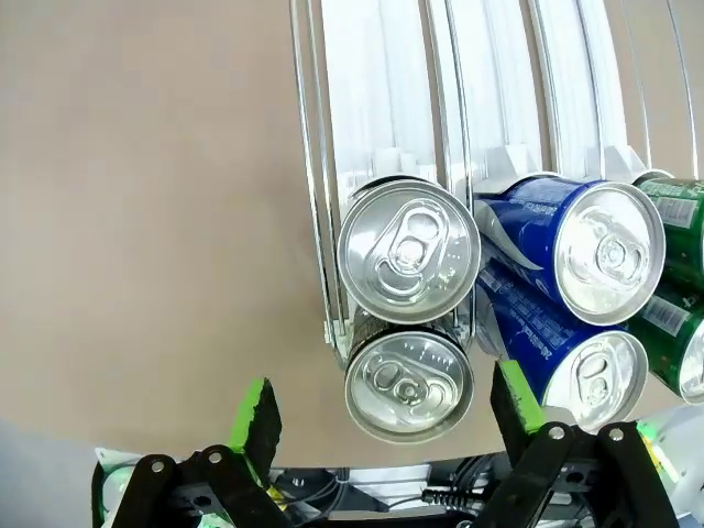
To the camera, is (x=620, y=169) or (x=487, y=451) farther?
(x=487, y=451)

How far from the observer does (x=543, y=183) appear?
0.530 feet

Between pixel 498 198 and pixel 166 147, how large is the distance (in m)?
0.225

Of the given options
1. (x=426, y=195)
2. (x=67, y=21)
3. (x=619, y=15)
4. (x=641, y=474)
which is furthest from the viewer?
(x=67, y=21)

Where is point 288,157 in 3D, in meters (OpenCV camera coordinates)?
(-0.042, -0.074, 0.256)

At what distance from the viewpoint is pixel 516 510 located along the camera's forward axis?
0.069 metres

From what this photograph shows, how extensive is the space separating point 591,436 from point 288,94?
25.1cm

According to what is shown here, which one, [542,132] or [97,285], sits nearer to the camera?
[542,132]

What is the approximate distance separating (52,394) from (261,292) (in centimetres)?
27.5

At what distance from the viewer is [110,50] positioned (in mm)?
242

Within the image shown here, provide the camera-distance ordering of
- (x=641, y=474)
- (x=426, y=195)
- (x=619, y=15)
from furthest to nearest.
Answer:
(x=619, y=15), (x=426, y=195), (x=641, y=474)

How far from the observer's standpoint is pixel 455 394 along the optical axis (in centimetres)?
15.0

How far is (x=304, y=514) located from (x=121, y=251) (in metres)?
0.425

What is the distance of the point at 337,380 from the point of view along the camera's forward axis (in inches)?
11.43

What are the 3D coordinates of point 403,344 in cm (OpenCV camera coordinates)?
(1.9, 2.9, 14.8)

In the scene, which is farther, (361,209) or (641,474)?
(361,209)

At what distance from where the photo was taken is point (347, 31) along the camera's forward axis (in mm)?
230

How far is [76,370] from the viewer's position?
30.6 cm

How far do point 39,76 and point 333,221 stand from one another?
1.001 feet

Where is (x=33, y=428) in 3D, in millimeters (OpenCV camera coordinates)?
(-372, 187, 331)

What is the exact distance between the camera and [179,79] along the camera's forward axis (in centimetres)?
24.7

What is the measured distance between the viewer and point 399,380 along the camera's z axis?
150mm

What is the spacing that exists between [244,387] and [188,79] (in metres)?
0.236
